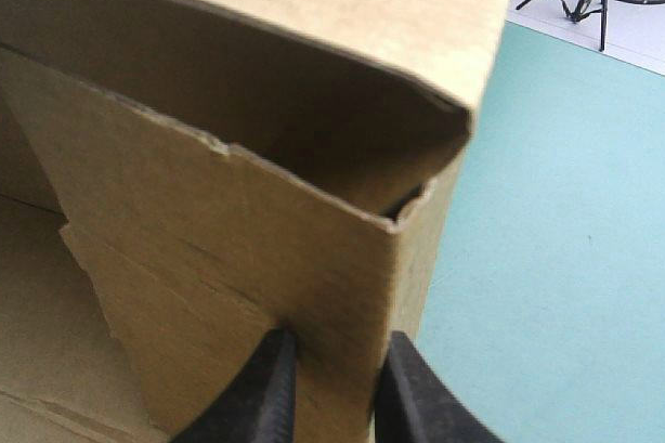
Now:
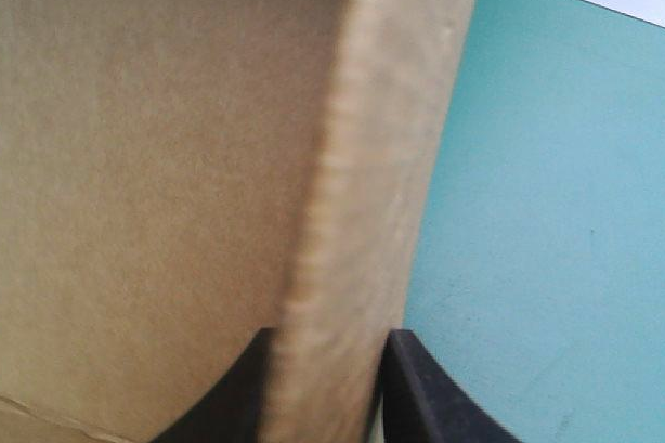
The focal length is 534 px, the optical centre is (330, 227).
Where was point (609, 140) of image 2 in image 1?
[599, 152]
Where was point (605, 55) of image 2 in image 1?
[583, 81]
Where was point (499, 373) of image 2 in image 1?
[492, 401]
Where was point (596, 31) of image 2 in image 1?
[570, 61]
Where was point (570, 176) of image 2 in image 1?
[560, 180]
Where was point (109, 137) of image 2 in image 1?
out of view
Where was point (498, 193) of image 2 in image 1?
[478, 188]
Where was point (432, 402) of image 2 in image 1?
on the gripper
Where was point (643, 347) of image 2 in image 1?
out of view
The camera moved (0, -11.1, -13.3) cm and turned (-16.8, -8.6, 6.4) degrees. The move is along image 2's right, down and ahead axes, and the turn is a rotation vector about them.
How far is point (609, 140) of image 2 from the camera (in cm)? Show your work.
In image 1: (599, 152)
Lens distortion: small
With the camera's turn undone = (599, 152) rotated by (16.8, 8.6, -6.4) degrees = (723, -79)
Disparity in y = -79 - 140 = -219 px
Pixels from centre = -79 - 227 = -306 px
Depth = (focal length × move down - pixels from centre × move ahead) / disparity = (534 × (-11.1) - (-306) × (-13.3)) / (-219) = (-5927.4 - 4069.8) / (-219) = -9997.2 / (-219) = 45.6 cm
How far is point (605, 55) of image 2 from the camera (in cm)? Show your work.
In image 1: (583, 81)
Lens distortion: small
With the camera's turn undone = (583, 81) rotated by (16.8, 8.6, -6.4) degrees = (708, -175)
Disparity in y = -175 - 55 = -230 px
Pixels from centre = -175 - 227 = -402 px
Depth = (focal length × move down - pixels from centre × move ahead) / disparity = (534 × (-11.1) - (-402) × (-13.3)) / (-230) = (-5927.4 - 5346.6) / (-230) = -11274 / (-230) = 49.0 cm
